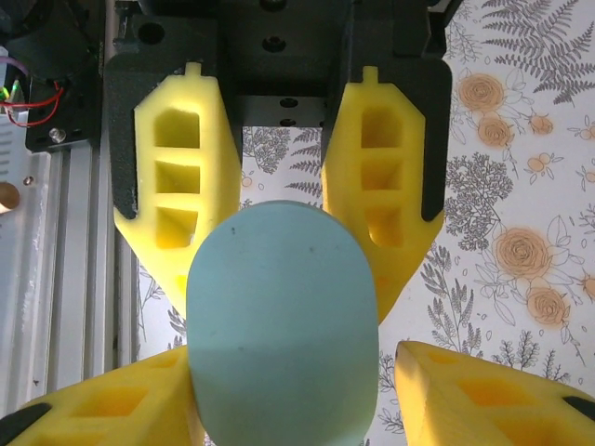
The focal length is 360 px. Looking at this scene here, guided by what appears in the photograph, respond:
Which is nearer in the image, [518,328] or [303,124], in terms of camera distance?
[303,124]

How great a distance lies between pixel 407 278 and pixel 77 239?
316 mm

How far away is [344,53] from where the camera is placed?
9.1cm

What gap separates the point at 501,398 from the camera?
0.07 meters

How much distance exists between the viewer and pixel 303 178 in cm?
31.5

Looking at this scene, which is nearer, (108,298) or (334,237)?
(334,237)

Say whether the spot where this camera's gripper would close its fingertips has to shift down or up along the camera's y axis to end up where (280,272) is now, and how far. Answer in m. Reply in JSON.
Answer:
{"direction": "up", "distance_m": 0.025}

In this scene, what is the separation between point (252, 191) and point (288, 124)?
17.9 cm

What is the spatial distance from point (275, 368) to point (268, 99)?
0.09 metres

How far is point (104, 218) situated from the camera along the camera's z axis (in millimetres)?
320

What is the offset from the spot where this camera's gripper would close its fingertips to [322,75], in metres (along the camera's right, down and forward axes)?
(0.006, -0.082, 0.021)

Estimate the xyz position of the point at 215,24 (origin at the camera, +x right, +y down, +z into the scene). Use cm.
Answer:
(-2.0, -4.7, 8.5)

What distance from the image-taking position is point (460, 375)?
0.07 meters

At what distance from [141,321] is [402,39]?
0.28m

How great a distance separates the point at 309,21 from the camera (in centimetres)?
9.3

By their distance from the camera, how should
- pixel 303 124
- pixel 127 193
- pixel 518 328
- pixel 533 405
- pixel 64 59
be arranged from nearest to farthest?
pixel 533 405
pixel 127 193
pixel 303 124
pixel 518 328
pixel 64 59

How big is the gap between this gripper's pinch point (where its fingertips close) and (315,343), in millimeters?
22

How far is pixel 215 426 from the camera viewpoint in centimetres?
7.5

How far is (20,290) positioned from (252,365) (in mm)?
330

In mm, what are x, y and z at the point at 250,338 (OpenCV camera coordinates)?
(-10, 24, 74)

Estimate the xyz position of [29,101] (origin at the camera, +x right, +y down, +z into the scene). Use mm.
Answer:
(-266, -119, 352)

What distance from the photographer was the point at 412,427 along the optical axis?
0.268 ft

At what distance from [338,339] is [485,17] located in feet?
1.28

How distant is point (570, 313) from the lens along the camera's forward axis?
0.26m

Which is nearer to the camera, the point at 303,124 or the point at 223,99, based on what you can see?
the point at 223,99

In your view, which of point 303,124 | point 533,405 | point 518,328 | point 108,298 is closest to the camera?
point 533,405

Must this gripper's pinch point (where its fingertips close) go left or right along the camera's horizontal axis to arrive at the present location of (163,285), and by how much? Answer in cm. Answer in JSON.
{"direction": "left", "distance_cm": 3.5}
